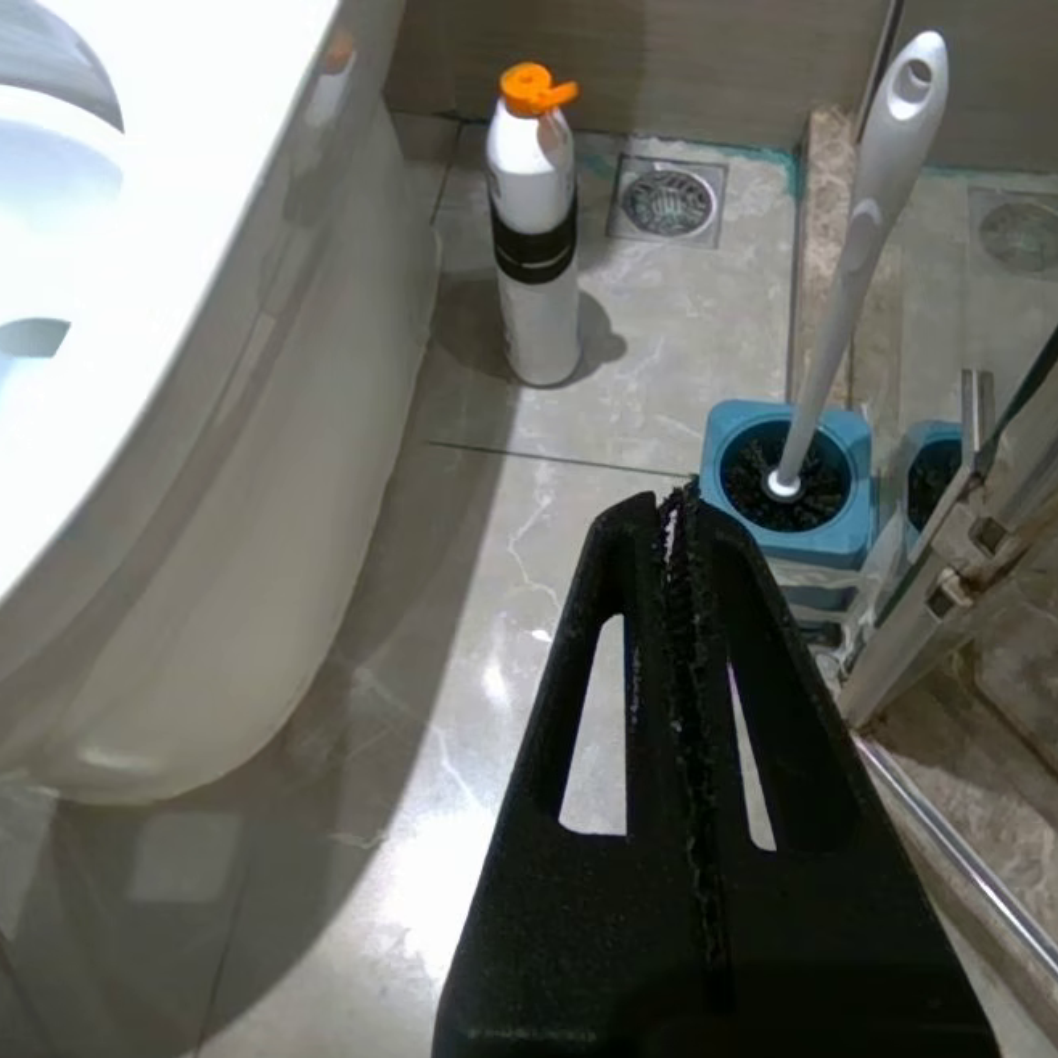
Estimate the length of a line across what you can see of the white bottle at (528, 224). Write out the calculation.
Actual span: about 5.4 cm
Edges: (494, 224), (576, 224)
Apparent span = 576 - 494 = 82 px
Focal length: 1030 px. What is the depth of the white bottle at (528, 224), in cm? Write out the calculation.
Depth = focal length * actual span / apparent span = 1030 * 5.4 / 82 = 67.8 cm
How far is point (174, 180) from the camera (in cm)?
41.2
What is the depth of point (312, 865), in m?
0.689
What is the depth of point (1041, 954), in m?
0.605
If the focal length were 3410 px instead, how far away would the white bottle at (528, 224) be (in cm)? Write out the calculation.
Depth = focal length * actual span / apparent span = 3410 * 5.4 / 82 = 224.6 cm
